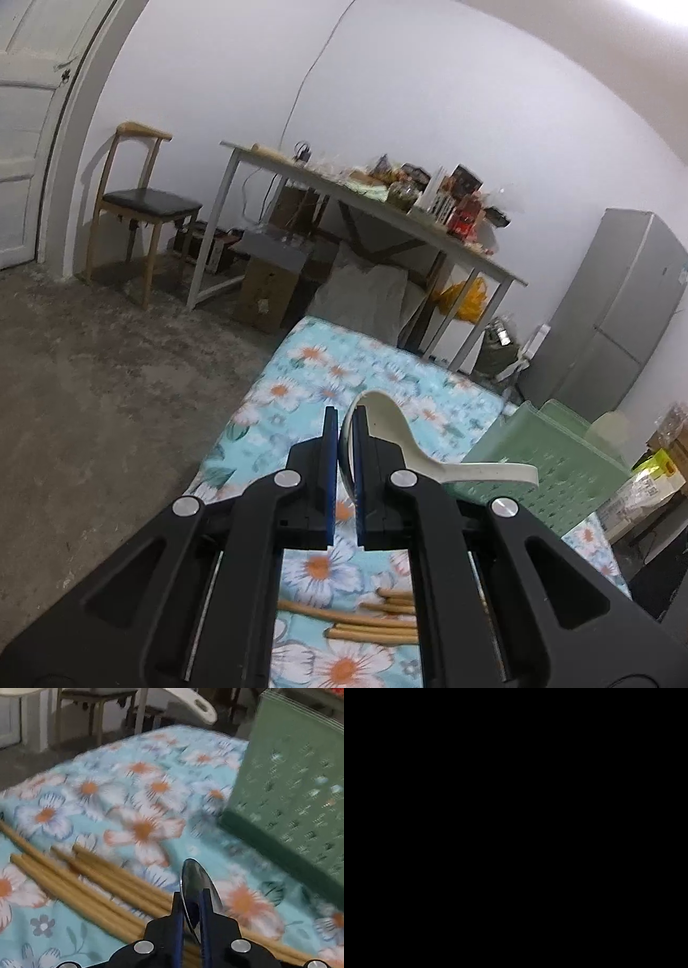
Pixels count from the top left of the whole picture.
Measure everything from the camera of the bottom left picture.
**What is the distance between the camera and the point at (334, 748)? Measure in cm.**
Depth: 15.2 cm.

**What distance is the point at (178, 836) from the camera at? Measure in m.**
Its depth is about 0.207 m.

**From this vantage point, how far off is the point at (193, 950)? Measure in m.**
The depth is 0.133 m.

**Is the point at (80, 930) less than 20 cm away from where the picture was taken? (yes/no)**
yes

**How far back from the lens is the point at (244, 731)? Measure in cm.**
Around 131.6 cm.

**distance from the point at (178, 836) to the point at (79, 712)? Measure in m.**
I'd say 1.676 m.

